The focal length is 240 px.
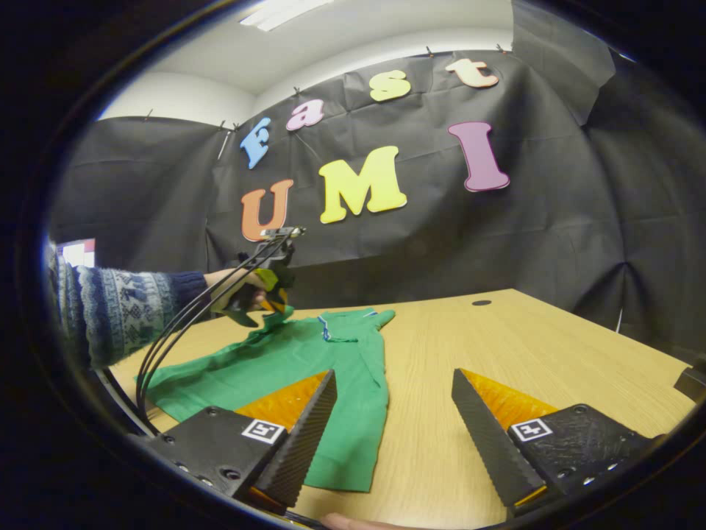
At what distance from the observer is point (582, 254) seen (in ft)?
1.489

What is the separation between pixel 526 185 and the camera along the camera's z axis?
565mm

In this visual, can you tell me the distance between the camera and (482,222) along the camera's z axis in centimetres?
66.7

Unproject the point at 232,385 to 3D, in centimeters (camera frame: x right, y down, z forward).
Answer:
(-20.1, 20.4, 28.3)

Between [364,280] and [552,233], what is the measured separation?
68.3 centimetres

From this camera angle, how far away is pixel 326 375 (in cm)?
13.8

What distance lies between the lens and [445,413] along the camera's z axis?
0.548 feet

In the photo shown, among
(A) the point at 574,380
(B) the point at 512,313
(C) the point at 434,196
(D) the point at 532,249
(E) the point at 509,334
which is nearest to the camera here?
(A) the point at 574,380

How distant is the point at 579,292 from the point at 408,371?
25.66 inches

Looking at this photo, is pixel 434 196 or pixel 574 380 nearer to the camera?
pixel 574 380

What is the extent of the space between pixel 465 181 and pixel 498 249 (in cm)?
28.2

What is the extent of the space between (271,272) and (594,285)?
889 millimetres

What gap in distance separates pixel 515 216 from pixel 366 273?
22.27 inches

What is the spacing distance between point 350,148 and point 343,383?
0.970 metres

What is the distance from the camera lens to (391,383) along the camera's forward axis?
25.4 centimetres

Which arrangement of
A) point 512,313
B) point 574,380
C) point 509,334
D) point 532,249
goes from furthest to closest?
1. point 532,249
2. point 512,313
3. point 509,334
4. point 574,380

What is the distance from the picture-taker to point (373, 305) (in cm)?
80.9

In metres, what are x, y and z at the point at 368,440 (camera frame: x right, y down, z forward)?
(0.003, 0.170, 0.147)

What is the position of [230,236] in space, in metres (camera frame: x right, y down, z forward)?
(-0.649, -0.168, 1.099)

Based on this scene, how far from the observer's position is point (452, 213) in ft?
2.307

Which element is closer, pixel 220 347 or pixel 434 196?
pixel 220 347

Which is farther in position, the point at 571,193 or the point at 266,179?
the point at 266,179

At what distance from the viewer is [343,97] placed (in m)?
0.911
